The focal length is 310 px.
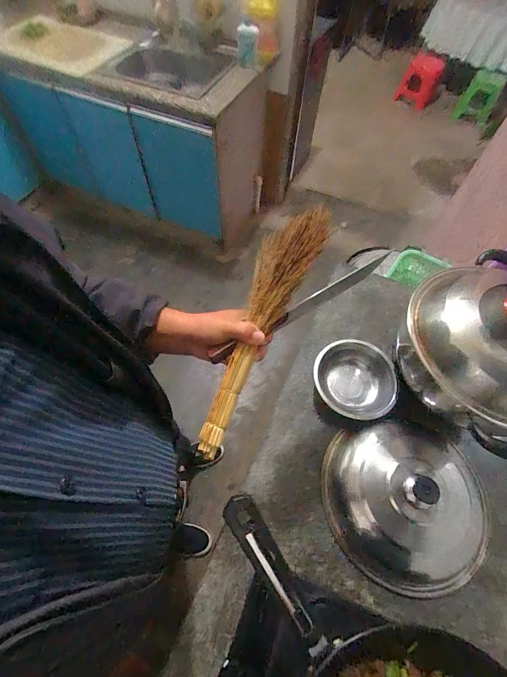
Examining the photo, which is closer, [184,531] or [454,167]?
[184,531]

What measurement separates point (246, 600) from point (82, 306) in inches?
21.75

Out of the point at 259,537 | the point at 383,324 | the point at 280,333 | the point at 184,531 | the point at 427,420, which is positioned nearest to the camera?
the point at 259,537

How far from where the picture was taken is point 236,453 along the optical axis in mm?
1317

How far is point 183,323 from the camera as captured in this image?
426mm

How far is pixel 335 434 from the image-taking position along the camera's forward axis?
67.2 centimetres

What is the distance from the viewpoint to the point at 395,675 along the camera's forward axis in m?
0.395

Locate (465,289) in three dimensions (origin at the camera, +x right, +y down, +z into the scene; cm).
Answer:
(39.5, -9.2, 58.5)

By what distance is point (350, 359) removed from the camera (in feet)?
2.426

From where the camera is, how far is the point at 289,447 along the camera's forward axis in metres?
0.656

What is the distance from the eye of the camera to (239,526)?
1.178ft

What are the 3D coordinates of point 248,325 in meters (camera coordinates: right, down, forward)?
(-0.007, -0.016, 0.394)

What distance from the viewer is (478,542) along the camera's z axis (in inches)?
21.08

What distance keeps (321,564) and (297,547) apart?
1.90 inches

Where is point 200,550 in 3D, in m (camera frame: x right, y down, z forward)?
(-0.188, 0.748, 1.109)

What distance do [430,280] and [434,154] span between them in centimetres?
218.6

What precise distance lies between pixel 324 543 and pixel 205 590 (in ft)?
0.731

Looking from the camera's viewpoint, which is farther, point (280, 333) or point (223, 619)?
point (280, 333)

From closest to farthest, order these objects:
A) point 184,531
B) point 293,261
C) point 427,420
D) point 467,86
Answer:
point 293,261
point 427,420
point 184,531
point 467,86

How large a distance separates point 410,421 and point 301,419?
21.8 cm

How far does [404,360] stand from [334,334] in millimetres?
185

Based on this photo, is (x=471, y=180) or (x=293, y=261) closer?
(x=293, y=261)

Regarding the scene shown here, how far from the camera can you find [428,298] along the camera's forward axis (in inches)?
23.47
